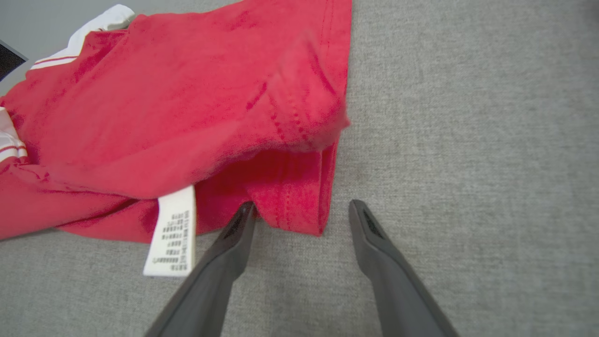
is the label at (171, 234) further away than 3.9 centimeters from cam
Yes.
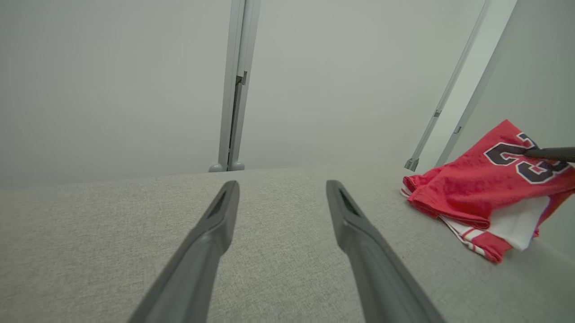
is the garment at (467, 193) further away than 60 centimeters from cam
No.
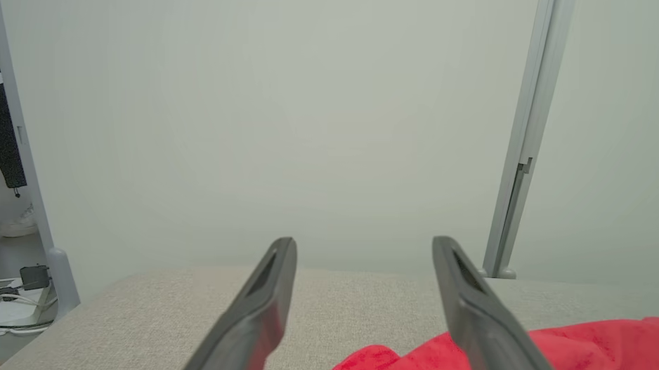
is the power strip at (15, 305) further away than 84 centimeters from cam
Yes.
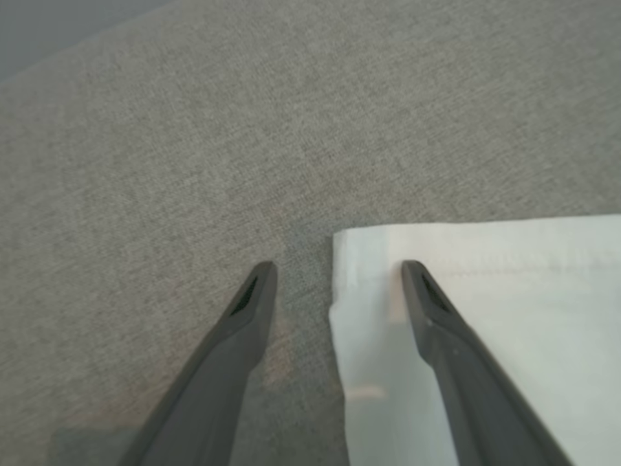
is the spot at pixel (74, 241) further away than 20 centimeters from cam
No.
